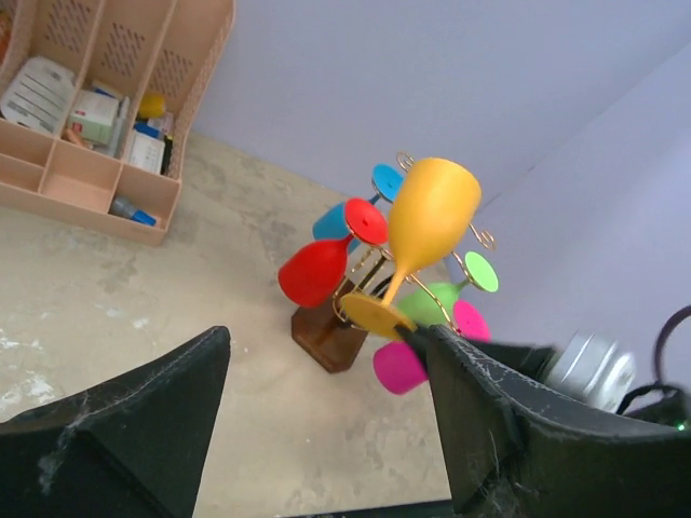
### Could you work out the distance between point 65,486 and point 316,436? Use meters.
0.626 m

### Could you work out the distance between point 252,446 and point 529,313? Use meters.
0.727 m

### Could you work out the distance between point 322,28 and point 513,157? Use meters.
0.597 m

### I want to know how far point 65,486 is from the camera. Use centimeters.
6.1 cm

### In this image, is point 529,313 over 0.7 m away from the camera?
Yes

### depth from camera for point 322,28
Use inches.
29.3 in

